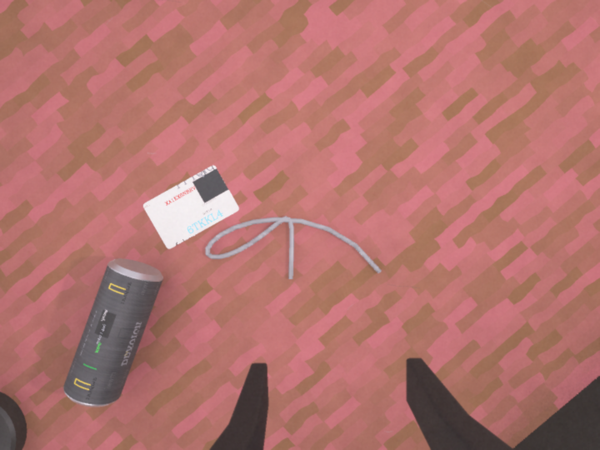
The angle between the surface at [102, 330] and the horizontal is 6°.
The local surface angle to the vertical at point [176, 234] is 90°.
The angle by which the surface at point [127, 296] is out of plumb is 72°.
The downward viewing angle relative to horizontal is 88°.
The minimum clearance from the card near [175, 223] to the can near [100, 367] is 23 mm.
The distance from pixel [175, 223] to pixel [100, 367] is 152 mm.
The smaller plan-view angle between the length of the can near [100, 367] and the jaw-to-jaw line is 68°.
